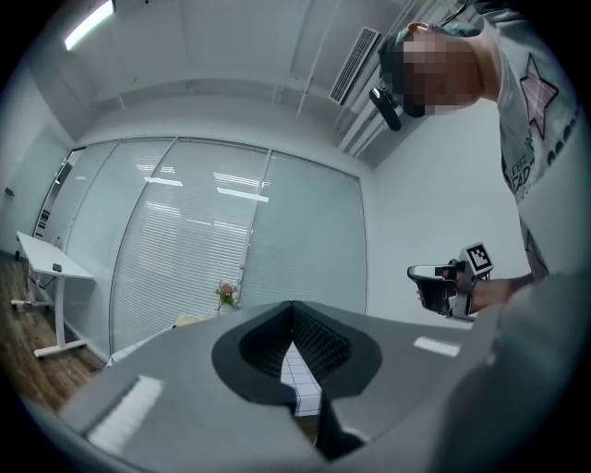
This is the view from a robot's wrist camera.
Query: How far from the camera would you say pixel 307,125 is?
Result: 5.5ft
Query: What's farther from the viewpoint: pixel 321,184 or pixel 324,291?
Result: pixel 321,184
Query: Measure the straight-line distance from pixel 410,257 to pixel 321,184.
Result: 3.7ft
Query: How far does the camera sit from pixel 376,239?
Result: 4.5ft
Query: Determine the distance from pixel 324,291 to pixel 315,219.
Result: 2.1ft
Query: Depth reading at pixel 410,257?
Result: 3.5ft
